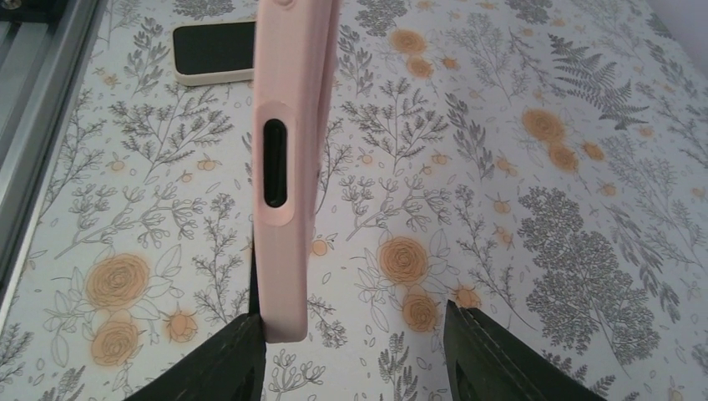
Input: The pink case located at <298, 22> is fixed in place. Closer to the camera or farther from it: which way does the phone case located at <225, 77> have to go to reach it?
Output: Closer
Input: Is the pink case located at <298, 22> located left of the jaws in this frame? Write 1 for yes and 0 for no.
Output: 1
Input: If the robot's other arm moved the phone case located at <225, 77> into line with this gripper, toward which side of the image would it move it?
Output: Right
